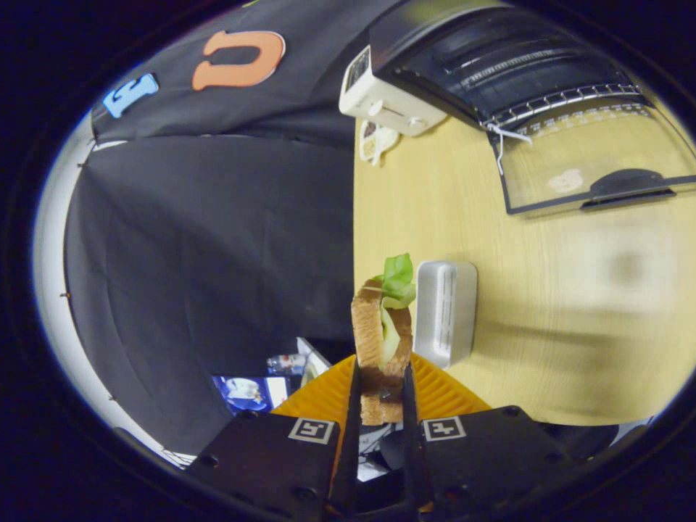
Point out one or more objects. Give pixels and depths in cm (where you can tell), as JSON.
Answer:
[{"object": "white-bodied toaster oven", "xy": [484, 65]}, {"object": "ribbed orange mat", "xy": [437, 391], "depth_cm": 8.6}, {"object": "green lettuce leaf", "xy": [399, 275]}, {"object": "black handle", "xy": [629, 185]}, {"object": "wire rack", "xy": [564, 101]}, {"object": "pale wooden table", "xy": [564, 304], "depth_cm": 16.7}]

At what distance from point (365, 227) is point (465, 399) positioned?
0.48 meters

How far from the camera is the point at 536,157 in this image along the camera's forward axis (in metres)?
0.18

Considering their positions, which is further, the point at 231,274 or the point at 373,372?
the point at 231,274

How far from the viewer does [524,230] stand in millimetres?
216

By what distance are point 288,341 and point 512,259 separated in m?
0.89

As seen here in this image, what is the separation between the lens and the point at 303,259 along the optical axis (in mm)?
874

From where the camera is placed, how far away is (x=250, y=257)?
80.6 cm

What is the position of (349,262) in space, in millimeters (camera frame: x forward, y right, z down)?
(937, 6, 5)

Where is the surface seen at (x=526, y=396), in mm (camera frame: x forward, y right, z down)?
(188, 219, 199)

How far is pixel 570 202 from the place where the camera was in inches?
5.71

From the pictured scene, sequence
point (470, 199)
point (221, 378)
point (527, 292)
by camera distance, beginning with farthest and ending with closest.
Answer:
1. point (221, 378)
2. point (470, 199)
3. point (527, 292)

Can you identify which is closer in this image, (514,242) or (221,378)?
(514,242)

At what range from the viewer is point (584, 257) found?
14.7cm

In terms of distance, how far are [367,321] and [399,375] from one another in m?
0.04

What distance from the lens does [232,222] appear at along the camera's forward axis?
0.76m

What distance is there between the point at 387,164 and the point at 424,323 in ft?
1.21

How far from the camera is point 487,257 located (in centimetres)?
26.5
